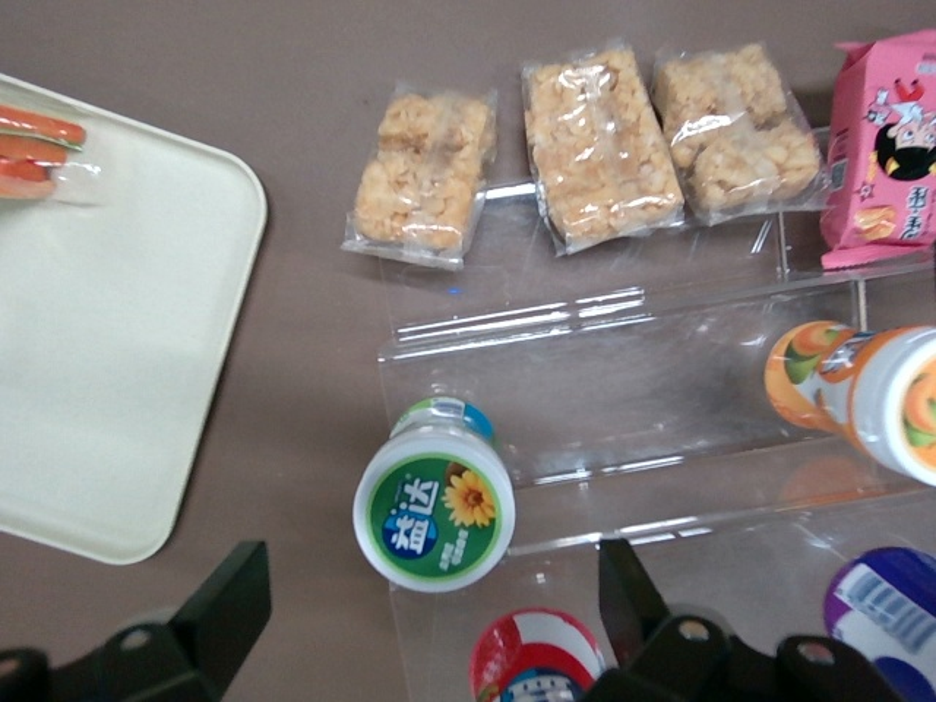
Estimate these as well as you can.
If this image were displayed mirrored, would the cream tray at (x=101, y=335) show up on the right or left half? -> right
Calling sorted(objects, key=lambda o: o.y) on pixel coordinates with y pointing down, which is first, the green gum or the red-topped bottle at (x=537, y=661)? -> the green gum
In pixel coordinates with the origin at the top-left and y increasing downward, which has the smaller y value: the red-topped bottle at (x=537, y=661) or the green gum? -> the green gum
